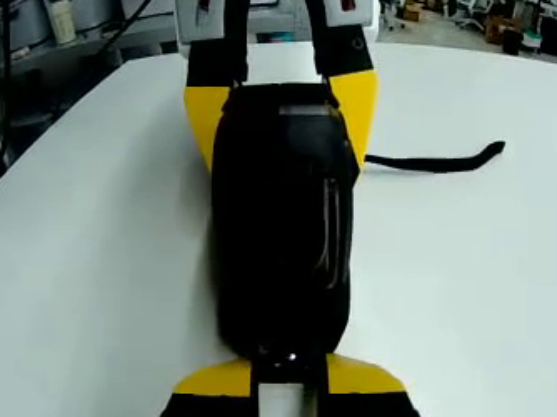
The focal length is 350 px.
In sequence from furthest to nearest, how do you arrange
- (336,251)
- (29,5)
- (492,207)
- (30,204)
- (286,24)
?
(29,5) > (286,24) > (30,204) > (492,207) > (336,251)

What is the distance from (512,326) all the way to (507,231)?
6.5 cm

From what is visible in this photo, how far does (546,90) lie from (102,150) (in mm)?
518

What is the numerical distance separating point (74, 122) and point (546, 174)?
1.458 ft

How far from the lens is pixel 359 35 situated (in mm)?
133

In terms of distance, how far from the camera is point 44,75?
1.311 meters

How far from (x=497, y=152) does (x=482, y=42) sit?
14.062ft

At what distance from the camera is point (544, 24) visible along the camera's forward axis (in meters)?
2.974

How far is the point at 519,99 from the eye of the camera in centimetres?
32.0

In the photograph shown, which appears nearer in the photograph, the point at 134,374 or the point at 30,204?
the point at 134,374

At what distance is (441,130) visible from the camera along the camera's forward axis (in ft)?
0.858

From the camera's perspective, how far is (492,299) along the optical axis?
14.0cm

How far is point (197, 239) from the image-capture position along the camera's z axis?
184 mm

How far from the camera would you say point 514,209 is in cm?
18.4

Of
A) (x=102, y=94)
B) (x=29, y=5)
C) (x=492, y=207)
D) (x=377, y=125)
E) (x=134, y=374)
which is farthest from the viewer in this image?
(x=29, y=5)

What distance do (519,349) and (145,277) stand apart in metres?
0.177

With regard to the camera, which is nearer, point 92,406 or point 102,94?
point 92,406

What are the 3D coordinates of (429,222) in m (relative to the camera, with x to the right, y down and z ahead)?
(0.083, 0.008, 0.182)

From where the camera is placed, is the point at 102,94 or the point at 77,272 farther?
the point at 102,94

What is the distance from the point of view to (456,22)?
3.955 meters

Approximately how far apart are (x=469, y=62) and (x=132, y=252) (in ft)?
1.588

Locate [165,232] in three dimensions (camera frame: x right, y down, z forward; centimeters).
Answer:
(-6.3, 1.4, 18.9)

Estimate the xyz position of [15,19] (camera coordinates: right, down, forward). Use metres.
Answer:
(-1.112, -0.767, 1.009)
